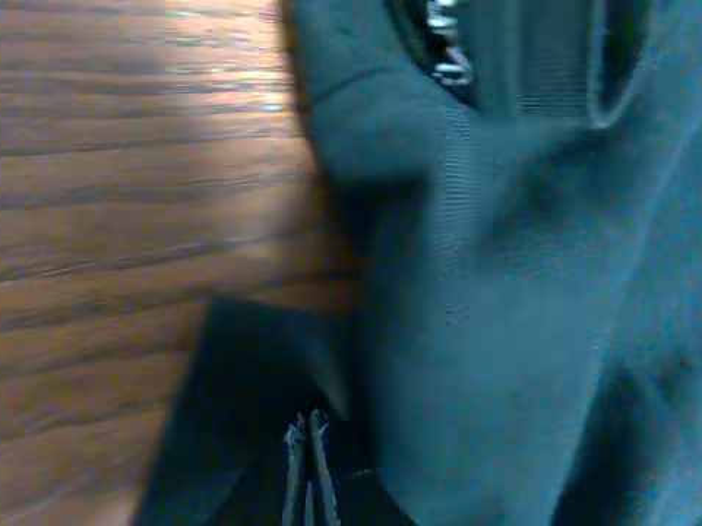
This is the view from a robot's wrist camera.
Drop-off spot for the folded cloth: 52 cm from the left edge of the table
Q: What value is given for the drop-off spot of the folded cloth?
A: The drop-off spot is given as 52 cm from the left edge of the table.
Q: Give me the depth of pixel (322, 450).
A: 0.074m.
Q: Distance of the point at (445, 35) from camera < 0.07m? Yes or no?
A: No.
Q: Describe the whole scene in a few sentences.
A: A dark teal piece of fabric lies bunched up on a brown wood-grain surface, covering most of the right side of the view. Near the top there is a dark patch with white markings beside a folded band of the fabric. The tips of a gripper poke in at the bottom, and the picture is somewhat blurry.
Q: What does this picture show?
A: It shows a blurry close-up of dark teal cloth on a brown wooden-looking surface, with gripper tips at the bottom edge.
